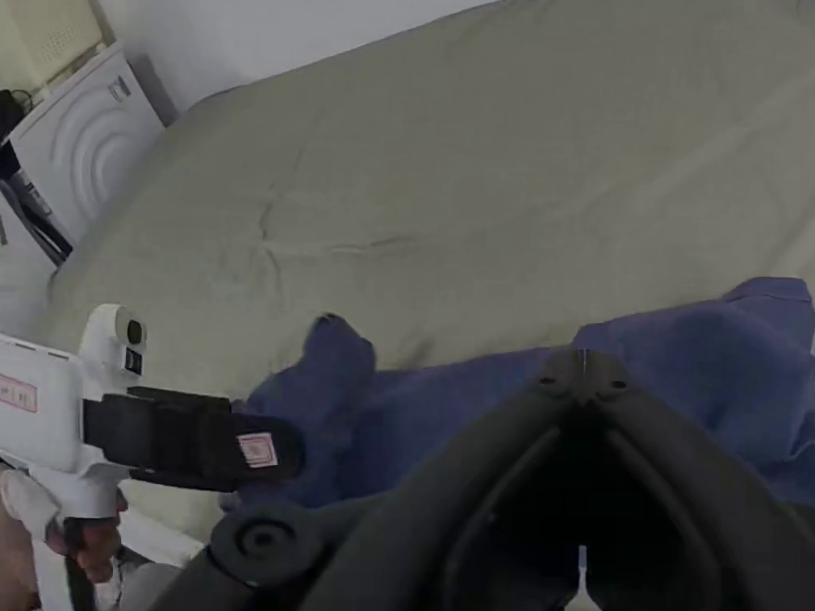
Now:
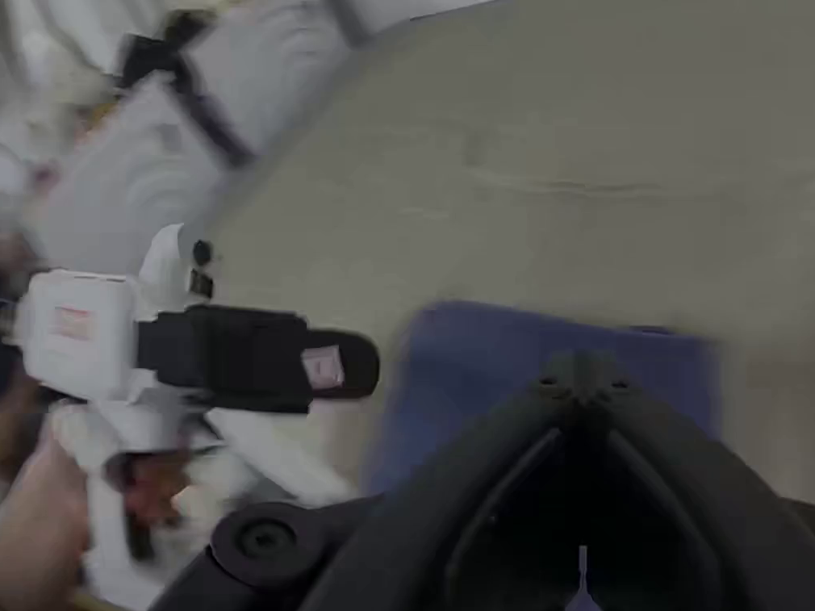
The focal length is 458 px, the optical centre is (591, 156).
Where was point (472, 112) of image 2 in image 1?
[271, 186]
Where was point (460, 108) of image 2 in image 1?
[260, 183]
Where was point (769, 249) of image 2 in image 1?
[514, 280]
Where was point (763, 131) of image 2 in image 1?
[513, 177]
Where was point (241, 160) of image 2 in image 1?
[70, 251]
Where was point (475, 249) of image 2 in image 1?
[278, 313]
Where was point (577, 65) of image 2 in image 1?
[361, 133]
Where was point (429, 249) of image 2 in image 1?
[241, 318]
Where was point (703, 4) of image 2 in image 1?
[476, 63]
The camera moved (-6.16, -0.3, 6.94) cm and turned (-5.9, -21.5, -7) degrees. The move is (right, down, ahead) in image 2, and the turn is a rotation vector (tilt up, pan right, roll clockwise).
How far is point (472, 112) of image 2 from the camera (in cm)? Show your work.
Same point in image 1: (271, 186)
Lens distortion: too large to triangulate
Depth by eye ~ 65.1 cm
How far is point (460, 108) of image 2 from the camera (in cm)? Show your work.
Same point in image 1: (260, 183)
Lens distortion: too large to triangulate
Depth by eye ~ 68.3 cm
